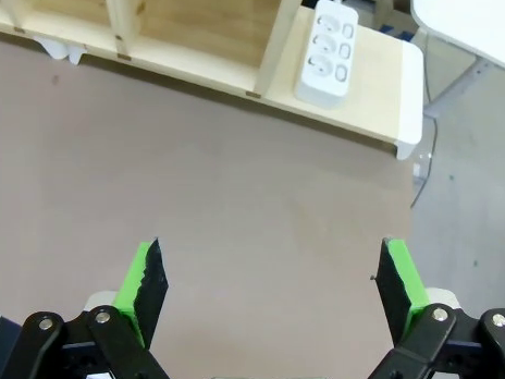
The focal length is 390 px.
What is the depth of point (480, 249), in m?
1.55
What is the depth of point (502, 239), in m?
1.60
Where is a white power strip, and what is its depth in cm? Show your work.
Location: (327, 65)
Endpoints: (307, 46), (351, 57)
Apparent size = √((351 − 307)² + (57 − 46)²) = 45 px
Real size ≈ 6.8 cm
Distance = focal length × real size ÷ apparent size = 390 × 6.8 ÷ 45 = 58.9 cm
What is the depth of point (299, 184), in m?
0.56
